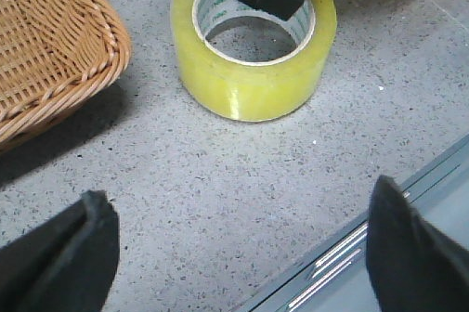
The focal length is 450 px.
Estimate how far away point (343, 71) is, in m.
0.360
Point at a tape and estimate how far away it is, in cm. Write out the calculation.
Location: (240, 90)
Opposite edges: (171, 10), (321, 70)
Size in pixels = √((321 - 171)² + (70 - 10)²) = 162 px
Real size ≈ 11.0 cm
Depth = focal length × real size / size in pixels = 450 × 11.0 / 162 = 30.6 cm
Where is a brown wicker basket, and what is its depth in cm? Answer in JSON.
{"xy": [42, 40], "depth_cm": 34.0}
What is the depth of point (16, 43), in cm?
33.5
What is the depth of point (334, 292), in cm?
102.1
